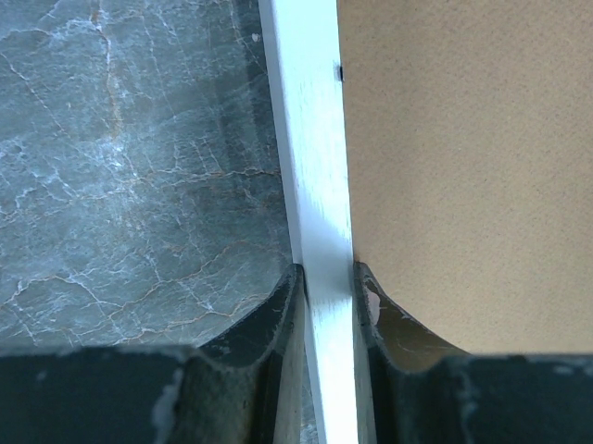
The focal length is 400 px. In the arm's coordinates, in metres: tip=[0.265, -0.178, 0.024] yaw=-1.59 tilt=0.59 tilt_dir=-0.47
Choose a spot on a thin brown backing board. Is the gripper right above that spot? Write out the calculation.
Thin brown backing board: at (534, 106)
Spot straight below the gripper: (324, 265)
Offset right in the picture ≈ 0.083 m
Offset up in the picture ≈ 0.058 m
Picture right, in the arm's axes = (cos(yaw), sin(yaw)) = (cos(-1.59), sin(-1.59)) = (-0.019, -1.000)
Picture up, in the arm's axes = (-sin(yaw), cos(yaw)) = (1.000, -0.019)
Move = offset right · picture right + offset up · picture up = 0.083 · (-0.019, -1.000) + 0.058 · (1.000, -0.019) = (0.056, -0.084) m
New position = tip + move = (0.265, -0.178) + (0.056, -0.084) = (0.321, -0.262) m
Distance to move = √(0.056² + (-0.084)²) = 0.101 m
Lined up (within 0.02 m)? 0.101 ≥ 0.02, so no
